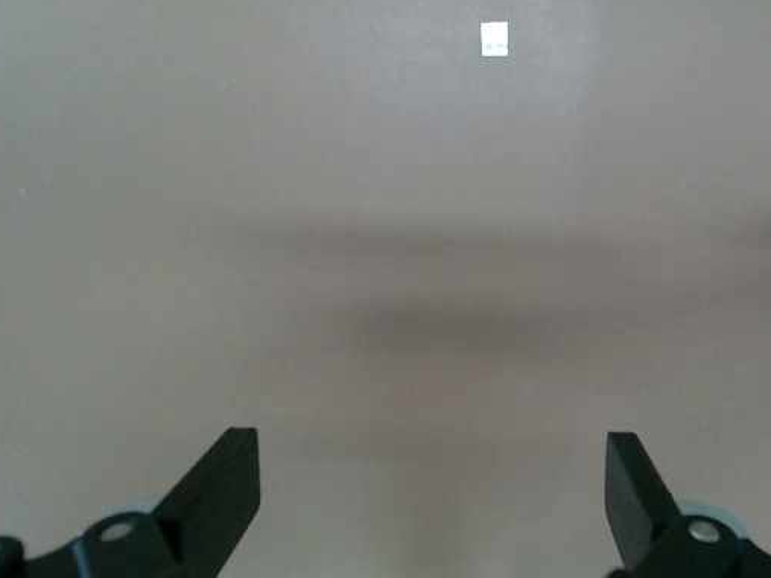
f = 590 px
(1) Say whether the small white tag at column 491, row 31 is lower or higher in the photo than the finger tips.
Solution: higher
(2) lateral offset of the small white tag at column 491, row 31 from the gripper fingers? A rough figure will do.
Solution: right by 28 millimeters
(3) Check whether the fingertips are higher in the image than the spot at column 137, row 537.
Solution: yes
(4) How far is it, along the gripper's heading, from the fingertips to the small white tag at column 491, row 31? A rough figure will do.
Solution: 397 millimeters
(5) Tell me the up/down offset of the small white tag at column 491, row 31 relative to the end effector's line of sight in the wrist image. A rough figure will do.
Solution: up by 202 millimeters
